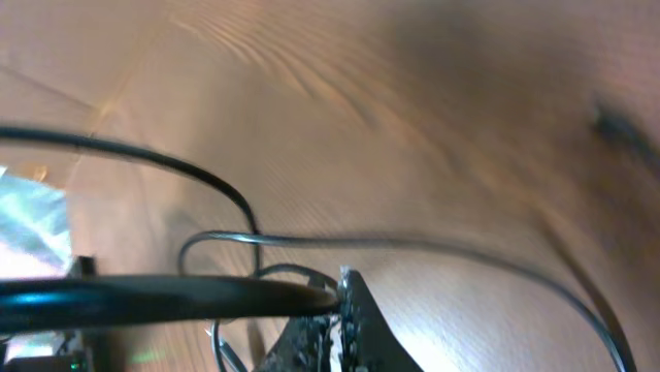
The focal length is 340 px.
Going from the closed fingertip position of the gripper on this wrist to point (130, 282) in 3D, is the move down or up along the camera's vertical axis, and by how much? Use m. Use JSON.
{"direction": "up", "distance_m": 0.018}

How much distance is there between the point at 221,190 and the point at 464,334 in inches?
10.90

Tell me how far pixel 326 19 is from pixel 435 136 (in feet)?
0.68

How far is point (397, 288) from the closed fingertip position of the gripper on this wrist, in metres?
0.13

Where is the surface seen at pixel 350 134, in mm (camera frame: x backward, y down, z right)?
(-281, -42, 19)

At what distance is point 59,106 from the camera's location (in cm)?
71.0

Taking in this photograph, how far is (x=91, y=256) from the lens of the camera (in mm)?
523

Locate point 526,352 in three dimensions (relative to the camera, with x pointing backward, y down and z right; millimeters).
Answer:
(-163, 83, 98)

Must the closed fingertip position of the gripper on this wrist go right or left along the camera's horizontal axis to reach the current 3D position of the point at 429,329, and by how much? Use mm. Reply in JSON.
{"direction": "right", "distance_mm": 60}

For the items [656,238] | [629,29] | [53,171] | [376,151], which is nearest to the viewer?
[656,238]

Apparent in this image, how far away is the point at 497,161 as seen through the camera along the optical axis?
0.664ft

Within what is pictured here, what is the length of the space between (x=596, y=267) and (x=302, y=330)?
0.530 ft

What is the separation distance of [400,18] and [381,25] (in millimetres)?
19

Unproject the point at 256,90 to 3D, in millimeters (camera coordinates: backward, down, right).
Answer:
(-395, -111, -83)

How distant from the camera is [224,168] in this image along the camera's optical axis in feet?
1.24

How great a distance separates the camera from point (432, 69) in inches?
9.99

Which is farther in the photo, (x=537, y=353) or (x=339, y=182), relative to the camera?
(x=339, y=182)

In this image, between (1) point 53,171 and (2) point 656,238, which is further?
(1) point 53,171

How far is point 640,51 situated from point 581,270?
12.2cm

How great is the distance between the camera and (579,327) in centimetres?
15.5

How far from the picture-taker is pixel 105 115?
2.424 ft

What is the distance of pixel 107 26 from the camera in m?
0.67

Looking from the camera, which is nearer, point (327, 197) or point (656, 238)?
point (656, 238)

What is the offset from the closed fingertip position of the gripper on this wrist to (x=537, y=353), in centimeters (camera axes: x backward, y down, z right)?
(-6.6, 4.7, 10.3)

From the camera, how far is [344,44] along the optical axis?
12.78 inches

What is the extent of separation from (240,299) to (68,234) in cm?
73.5

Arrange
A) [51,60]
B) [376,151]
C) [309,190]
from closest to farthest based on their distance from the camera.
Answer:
[376,151]
[309,190]
[51,60]
